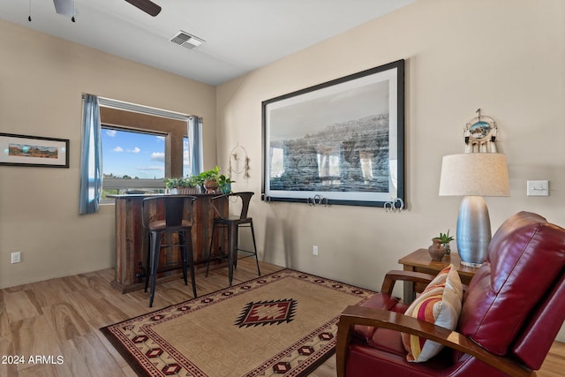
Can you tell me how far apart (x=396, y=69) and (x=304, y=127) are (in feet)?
4.17

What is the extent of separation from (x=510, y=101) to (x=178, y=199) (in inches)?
119

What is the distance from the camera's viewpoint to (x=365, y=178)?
10.3 feet

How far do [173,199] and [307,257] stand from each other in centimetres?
184

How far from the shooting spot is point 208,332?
2.26 metres

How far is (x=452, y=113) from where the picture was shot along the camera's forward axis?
258cm

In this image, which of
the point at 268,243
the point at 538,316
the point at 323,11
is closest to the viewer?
the point at 538,316

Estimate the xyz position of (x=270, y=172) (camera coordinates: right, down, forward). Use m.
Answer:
(-0.17, -0.23, 4.18)

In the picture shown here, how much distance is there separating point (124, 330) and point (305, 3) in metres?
3.31

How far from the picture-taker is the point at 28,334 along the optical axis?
2.20m

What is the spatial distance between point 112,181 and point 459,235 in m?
4.52

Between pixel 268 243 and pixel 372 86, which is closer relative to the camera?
pixel 372 86

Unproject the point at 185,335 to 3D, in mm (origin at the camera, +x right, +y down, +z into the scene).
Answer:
(-737, 1124, 2209)

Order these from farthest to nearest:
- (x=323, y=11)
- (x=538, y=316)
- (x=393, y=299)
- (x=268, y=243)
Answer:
(x=268, y=243), (x=323, y=11), (x=393, y=299), (x=538, y=316)

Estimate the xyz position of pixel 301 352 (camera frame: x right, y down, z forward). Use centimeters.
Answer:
(13, 114, 201)

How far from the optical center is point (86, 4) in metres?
2.82

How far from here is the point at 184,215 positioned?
371cm

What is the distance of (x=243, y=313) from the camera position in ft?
8.46

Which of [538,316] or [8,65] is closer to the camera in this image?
[538,316]

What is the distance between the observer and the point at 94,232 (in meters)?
3.85

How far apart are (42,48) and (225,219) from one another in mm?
2961

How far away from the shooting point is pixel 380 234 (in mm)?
3062

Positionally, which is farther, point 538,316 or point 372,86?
point 372,86
